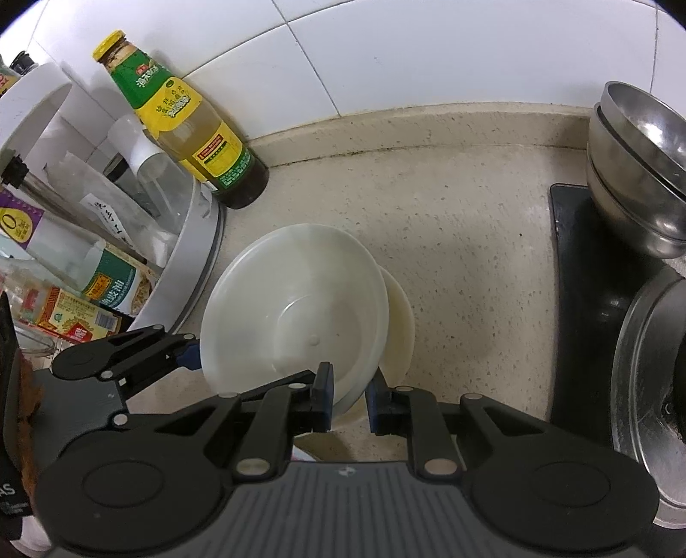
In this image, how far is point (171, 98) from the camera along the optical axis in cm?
23.0

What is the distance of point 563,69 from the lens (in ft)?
0.562

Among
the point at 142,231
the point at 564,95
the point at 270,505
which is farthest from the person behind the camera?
the point at 142,231

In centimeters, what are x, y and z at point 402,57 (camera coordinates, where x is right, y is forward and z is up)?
(5.1, 22.0, 21.2)

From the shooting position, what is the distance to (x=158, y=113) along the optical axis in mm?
231

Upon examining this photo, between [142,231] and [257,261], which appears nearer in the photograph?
[257,261]

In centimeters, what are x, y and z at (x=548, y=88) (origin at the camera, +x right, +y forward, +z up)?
(18.2, 19.7, 18.7)

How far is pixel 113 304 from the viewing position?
273 millimetres

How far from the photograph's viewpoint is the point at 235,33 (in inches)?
8.47

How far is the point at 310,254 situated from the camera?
0.174m

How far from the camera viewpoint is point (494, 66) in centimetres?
20.1

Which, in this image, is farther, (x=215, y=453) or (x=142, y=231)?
(x=142, y=231)

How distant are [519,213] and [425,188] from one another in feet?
0.291

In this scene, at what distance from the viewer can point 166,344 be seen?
0.169 m

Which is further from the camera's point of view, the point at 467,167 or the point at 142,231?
the point at 142,231

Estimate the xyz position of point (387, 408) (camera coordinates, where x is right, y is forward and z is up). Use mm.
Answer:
(13, 95, -34)

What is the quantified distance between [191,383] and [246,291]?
6.83 inches

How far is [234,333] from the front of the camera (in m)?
0.178

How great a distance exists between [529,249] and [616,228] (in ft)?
0.243

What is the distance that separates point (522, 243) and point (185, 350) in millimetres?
247

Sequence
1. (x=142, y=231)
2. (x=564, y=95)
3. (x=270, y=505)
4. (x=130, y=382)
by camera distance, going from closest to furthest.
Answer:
(x=270, y=505), (x=130, y=382), (x=564, y=95), (x=142, y=231)

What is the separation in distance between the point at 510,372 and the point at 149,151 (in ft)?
1.453

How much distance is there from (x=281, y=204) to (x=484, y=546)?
0.351 m
